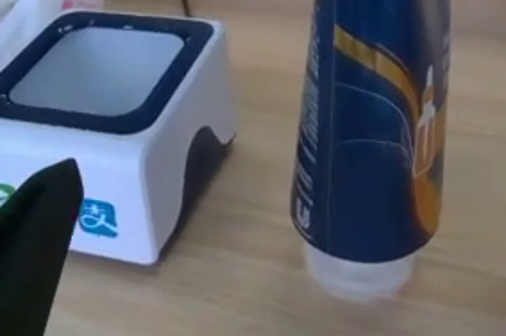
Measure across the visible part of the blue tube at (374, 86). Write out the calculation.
Actual size ≈ 4.5 cm
Endpoints: (305, 83), (447, 91)
Size in the image = sqrt((447 - 305)^2 + (91 - 83)^2) = 142 px
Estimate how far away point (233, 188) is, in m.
0.289
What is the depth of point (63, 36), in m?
0.290
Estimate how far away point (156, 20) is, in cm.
29.3
